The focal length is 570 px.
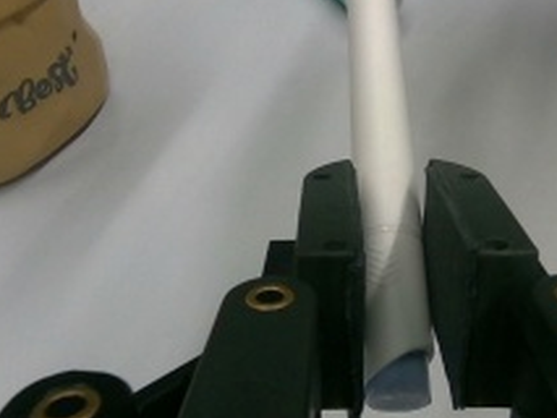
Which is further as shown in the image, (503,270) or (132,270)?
(132,270)

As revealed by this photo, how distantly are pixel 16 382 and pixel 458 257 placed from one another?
14.7 centimetres

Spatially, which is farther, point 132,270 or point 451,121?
point 451,121

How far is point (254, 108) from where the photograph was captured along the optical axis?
24.3 cm

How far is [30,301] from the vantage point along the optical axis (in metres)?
0.192

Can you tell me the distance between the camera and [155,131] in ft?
0.775

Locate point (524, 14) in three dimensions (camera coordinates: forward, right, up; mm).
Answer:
(277, 124, 99)

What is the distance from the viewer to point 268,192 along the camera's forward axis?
0.708 ft

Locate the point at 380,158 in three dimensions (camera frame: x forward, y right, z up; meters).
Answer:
(0.104, 0.019, 0.009)

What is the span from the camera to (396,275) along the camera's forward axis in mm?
93

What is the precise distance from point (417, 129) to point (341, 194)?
0.150 m

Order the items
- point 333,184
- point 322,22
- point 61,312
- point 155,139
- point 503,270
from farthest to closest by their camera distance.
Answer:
point 322,22 → point 155,139 → point 61,312 → point 333,184 → point 503,270

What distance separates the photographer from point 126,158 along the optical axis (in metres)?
0.228

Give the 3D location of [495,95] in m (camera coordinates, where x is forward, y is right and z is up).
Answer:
(0.243, 0.096, 0.050)

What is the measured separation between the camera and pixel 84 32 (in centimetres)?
21.8

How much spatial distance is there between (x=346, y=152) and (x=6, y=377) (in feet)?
0.455

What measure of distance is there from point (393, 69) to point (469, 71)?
149 millimetres

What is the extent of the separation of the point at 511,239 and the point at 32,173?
193mm

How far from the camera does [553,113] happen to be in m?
0.235

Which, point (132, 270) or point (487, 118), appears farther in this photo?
point (487, 118)

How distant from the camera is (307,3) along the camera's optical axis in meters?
0.285

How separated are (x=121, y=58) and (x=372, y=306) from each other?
208mm

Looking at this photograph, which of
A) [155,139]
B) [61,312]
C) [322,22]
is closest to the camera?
[61,312]
